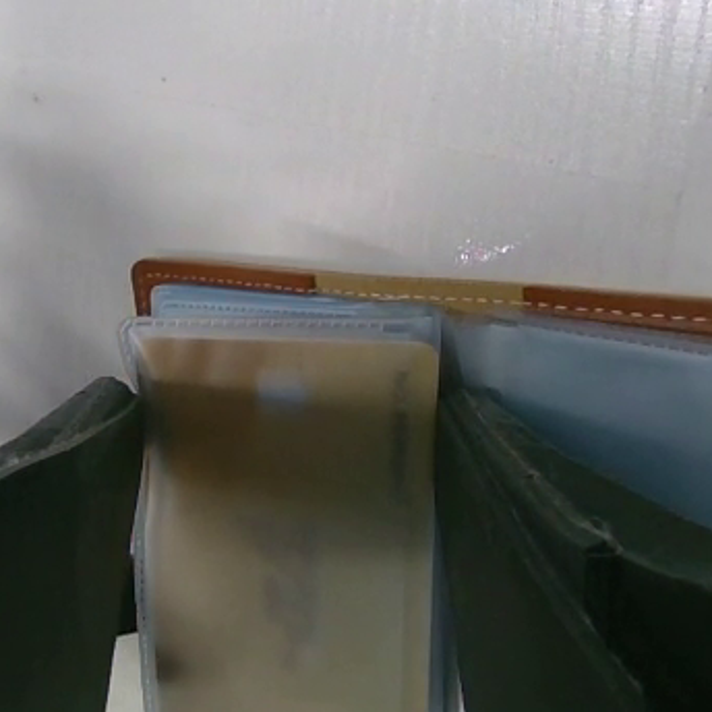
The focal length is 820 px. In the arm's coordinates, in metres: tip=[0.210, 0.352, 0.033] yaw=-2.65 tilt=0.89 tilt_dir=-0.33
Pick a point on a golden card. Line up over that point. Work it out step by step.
Golden card: at (290, 520)
Going straight down, the gripper lands at: (289, 405)
Gap right in the picture: about 0.003 m
Gap up in the picture: about -0.021 m
Picture right, in the arm's axes = (cos(yaw), sin(yaw)) = (cos(-2.65), sin(-2.65)) = (-0.882, -0.472)
Picture up, in the arm's axes = (-sin(yaw), cos(yaw)) = (0.472, -0.882)
Move = gap right * picture right + gap up * picture up = 0.003 * (-0.882, -0.472) + (-0.021) * (0.472, -0.882) = (-0.013, 0.017) m
Goal = tip + move = (0.210, 0.352) + (-0.013, 0.017) = (0.197, 0.369) m
Distance to move = sqrt((-0.013)^2 + 0.017^2) = 0.021 m
Lined up to begin with (within 0.02 m)? 0.021 >= 0.02, so no
